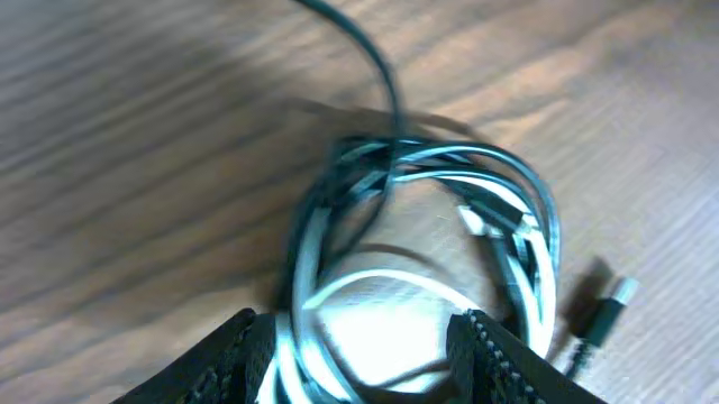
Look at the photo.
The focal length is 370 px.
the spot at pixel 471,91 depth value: 15.5 centimetres
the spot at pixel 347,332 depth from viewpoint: 14.1 centimetres
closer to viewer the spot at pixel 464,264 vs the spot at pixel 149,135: The spot at pixel 149,135
